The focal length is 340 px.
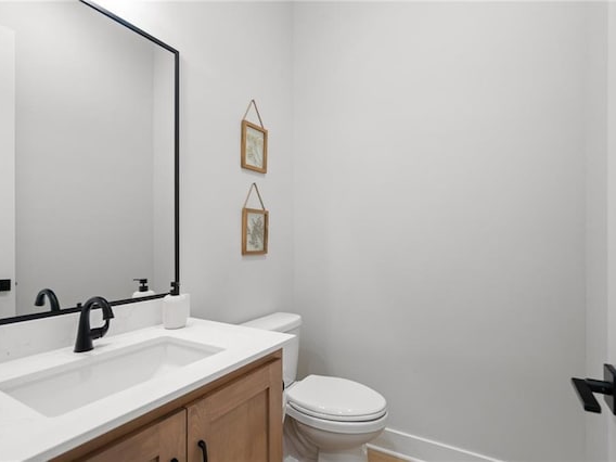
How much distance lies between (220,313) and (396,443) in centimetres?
121

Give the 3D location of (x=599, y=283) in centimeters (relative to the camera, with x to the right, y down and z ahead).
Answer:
(104, 19, 120)

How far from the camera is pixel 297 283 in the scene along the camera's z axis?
223cm

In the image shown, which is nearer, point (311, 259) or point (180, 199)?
point (180, 199)

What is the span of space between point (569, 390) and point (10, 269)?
2144 millimetres

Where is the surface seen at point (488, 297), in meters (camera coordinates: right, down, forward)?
(0.89, 0.33, 1.67)

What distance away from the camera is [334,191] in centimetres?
209

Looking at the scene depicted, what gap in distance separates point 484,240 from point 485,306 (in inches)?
12.9

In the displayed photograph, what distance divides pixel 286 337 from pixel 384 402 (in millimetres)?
641

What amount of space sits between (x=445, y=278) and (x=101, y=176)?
1.60 metres

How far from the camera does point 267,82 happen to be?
199 centimetres

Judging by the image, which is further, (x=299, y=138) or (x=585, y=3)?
(x=299, y=138)

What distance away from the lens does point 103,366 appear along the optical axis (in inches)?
39.3

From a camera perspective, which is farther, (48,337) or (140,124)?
(140,124)

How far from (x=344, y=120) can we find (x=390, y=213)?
0.63 metres

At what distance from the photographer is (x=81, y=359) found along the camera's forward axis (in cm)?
95

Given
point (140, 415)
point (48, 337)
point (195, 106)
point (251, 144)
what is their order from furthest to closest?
point (251, 144)
point (195, 106)
point (48, 337)
point (140, 415)

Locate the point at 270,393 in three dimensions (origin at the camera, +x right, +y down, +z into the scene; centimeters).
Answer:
(-12, 51, 108)

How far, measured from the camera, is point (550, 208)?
1.54m

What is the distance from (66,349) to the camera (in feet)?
3.38

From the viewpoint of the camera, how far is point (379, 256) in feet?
6.39

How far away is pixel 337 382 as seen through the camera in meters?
1.70

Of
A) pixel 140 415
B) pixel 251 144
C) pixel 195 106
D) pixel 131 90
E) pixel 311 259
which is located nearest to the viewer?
pixel 140 415
